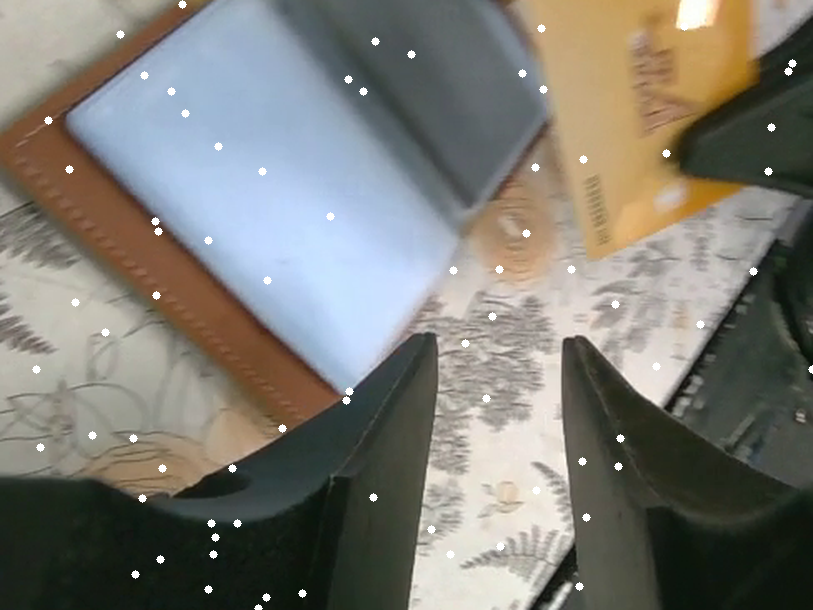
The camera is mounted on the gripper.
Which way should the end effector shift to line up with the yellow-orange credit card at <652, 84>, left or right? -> right
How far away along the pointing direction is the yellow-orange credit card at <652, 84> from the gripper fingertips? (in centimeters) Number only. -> 5.6
